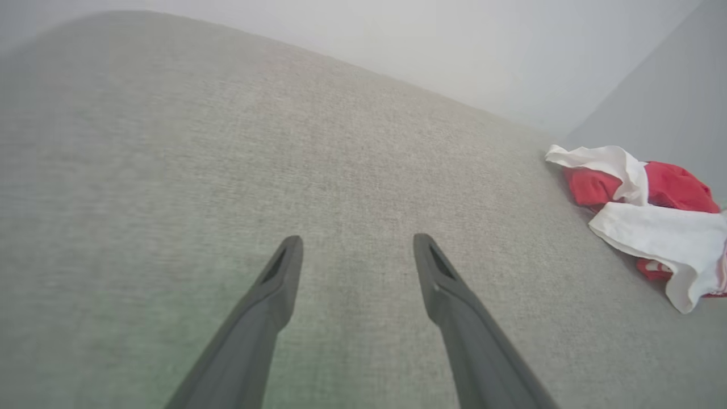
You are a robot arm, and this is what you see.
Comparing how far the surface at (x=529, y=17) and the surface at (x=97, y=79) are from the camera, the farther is the surface at (x=529, y=17).
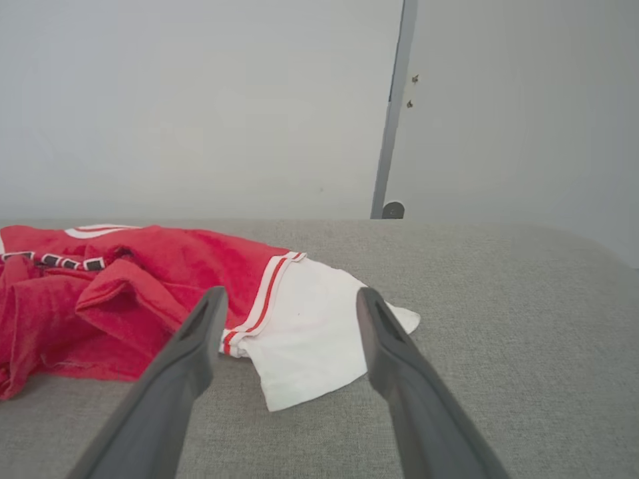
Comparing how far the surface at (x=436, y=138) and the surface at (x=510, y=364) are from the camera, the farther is the surface at (x=436, y=138).
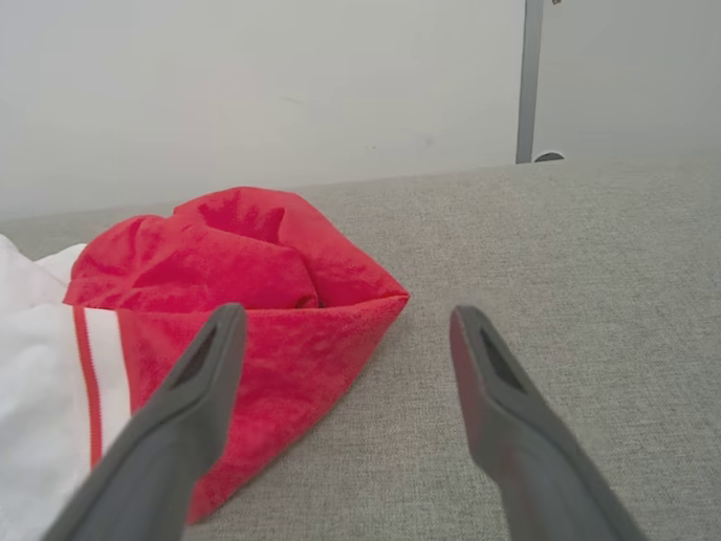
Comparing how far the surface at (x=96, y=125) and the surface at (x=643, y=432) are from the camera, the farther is the surface at (x=96, y=125).
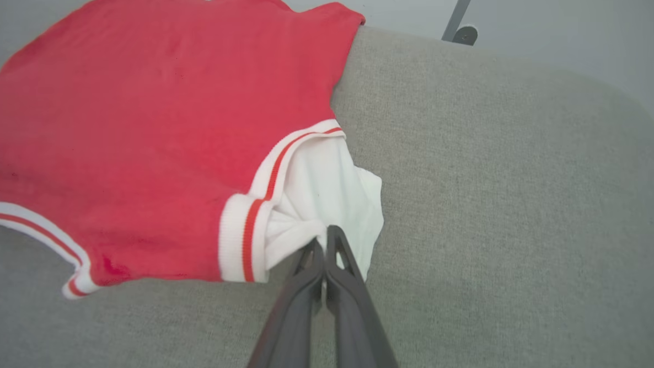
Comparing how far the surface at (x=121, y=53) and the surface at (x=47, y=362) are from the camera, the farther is the surface at (x=121, y=53).
